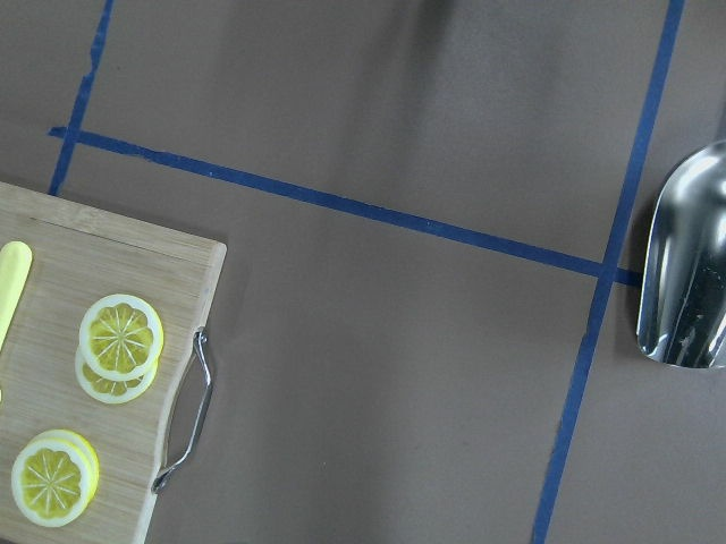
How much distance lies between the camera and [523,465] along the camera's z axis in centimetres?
35.7

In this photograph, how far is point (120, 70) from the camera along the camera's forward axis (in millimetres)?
395

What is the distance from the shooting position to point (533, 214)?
36.6 cm

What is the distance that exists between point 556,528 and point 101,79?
0.459m

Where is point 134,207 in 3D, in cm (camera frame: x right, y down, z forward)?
(-17.0, -4.6, 38.8)

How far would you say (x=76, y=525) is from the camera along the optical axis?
362mm

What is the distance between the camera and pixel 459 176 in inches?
14.61

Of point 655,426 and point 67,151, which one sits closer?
point 655,426

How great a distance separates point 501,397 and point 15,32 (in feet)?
1.500

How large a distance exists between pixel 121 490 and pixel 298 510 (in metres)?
0.123

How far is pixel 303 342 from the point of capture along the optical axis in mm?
373

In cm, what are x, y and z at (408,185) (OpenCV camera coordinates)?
(3.2, -6.1, 37.4)

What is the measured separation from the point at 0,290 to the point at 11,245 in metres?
0.033

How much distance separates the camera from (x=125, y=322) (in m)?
0.360

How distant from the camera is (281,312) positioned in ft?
1.232

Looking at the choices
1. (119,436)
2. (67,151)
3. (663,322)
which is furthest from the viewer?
(67,151)

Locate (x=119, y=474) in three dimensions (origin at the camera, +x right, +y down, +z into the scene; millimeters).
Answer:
(-169, 141, 362)

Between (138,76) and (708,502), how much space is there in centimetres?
50.1

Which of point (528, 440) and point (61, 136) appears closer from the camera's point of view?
point (528, 440)

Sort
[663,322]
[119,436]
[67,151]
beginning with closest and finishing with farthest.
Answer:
[663,322] → [119,436] → [67,151]

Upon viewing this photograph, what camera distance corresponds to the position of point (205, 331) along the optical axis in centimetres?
37.9

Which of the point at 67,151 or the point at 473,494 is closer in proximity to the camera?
the point at 473,494

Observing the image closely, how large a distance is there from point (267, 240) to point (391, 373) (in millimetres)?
130
